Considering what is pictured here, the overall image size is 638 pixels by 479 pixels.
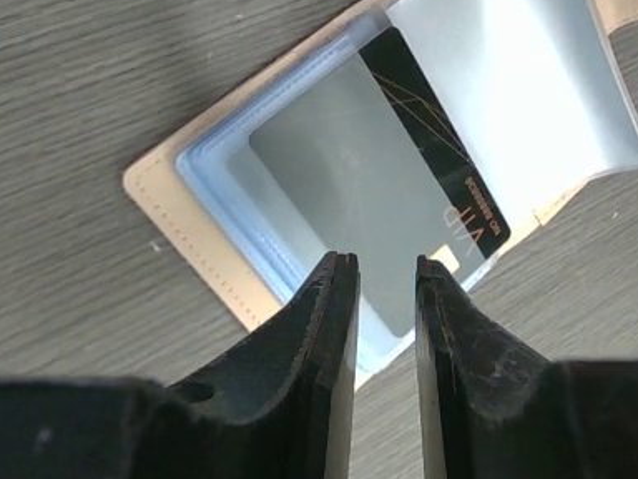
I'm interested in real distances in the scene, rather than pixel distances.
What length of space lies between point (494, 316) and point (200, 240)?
11.7 cm

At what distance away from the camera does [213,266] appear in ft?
0.63

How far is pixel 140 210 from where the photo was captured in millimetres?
182

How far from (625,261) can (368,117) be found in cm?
14.3

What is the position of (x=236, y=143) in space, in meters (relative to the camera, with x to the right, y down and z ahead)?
(-0.022, -0.026, 0.176)

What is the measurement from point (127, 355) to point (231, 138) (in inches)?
2.71

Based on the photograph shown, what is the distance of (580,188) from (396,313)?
0.09 meters

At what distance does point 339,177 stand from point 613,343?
16.0 centimetres

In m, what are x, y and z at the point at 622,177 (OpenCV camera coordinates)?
(0.121, -0.025, 0.247)

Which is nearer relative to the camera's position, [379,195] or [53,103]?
[53,103]

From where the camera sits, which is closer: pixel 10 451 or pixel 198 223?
pixel 10 451

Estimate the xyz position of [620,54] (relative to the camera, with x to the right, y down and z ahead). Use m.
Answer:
(0.112, -0.069, 0.228)

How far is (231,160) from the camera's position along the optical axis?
178 millimetres

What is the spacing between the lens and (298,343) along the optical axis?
3.70 inches

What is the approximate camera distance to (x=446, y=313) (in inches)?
4.05

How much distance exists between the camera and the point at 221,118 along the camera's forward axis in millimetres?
177

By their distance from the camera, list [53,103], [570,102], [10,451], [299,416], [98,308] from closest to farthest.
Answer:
[10,451] < [299,416] < [53,103] < [98,308] < [570,102]

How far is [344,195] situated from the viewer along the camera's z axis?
194 mm

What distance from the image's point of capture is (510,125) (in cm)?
21.1

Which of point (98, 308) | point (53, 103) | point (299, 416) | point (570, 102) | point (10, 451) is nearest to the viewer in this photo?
point (10, 451)

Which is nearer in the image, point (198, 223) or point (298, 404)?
point (298, 404)

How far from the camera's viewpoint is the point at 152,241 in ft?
0.61

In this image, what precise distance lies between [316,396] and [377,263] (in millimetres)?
131
